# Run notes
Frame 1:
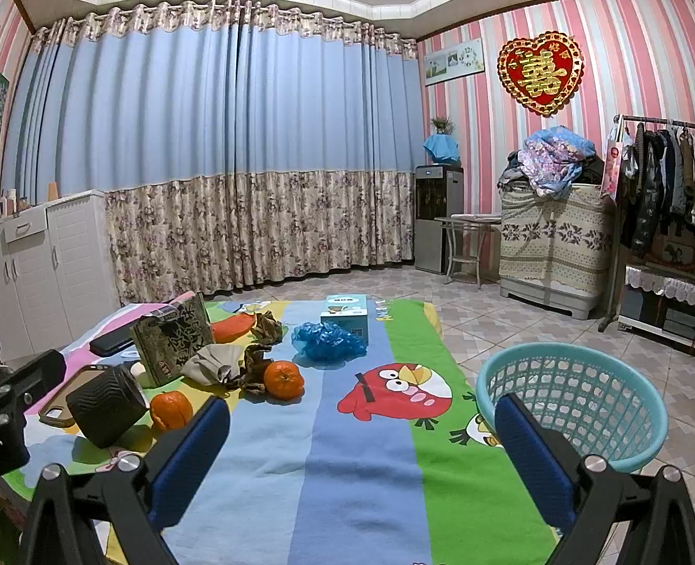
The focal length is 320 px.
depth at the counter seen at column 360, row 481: 0.22 m
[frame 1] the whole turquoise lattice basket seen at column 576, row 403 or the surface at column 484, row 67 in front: the whole turquoise lattice basket seen at column 576, row 403
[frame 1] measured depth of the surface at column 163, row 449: 0.07 m
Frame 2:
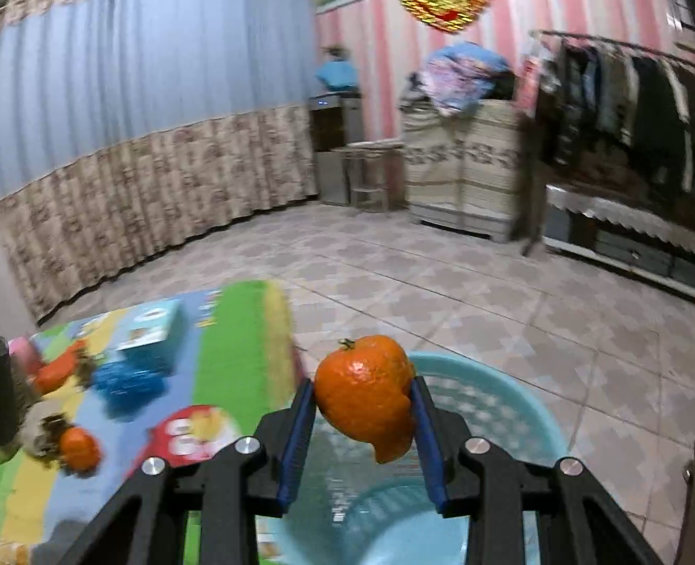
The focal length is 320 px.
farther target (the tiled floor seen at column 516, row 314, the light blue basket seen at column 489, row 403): the tiled floor
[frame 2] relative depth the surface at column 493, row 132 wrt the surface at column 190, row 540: 1.38 m
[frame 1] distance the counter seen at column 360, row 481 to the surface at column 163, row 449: 0.19 m
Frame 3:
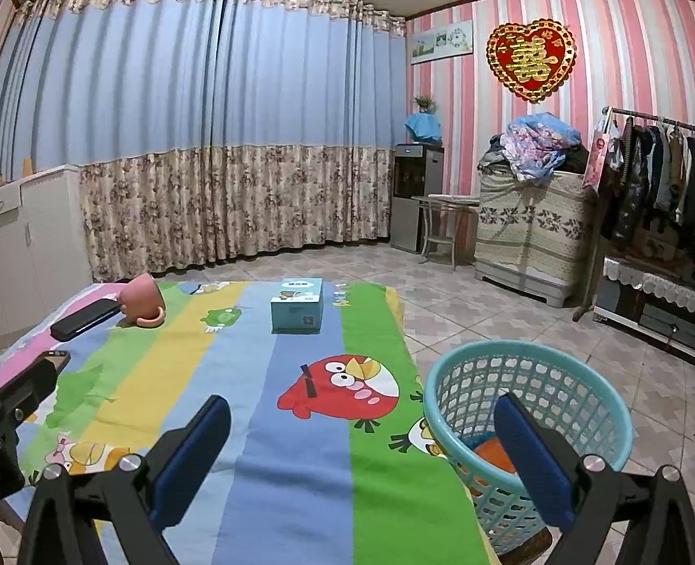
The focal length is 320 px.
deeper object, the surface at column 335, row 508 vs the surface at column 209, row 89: the surface at column 209, row 89
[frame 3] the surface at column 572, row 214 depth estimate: 1.56 m
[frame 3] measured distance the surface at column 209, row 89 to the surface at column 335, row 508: 2.66 m
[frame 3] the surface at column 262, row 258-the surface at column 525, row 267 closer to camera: the surface at column 525, row 267
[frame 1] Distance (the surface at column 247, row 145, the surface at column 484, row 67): 2.24 m
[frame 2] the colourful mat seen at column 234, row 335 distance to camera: 0.41 m
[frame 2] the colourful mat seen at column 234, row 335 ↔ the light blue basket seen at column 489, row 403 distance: 0.33 m
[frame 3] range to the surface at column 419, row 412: 0.30 m
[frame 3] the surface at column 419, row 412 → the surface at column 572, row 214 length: 1.88 m
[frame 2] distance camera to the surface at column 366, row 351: 0.11 m
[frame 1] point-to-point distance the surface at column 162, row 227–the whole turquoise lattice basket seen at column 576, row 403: 2.54 m
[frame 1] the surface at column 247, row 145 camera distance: 2.34 m
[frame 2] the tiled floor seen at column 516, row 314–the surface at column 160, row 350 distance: 1.23 m
